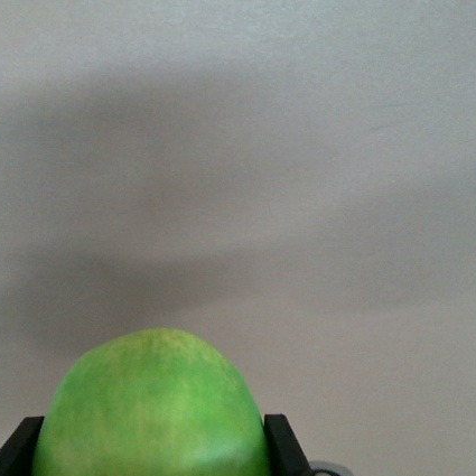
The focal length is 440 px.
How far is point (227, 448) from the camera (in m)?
0.123
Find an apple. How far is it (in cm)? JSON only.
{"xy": [150, 450], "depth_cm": 11.7}
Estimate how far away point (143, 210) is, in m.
0.272
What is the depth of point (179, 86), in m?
0.238
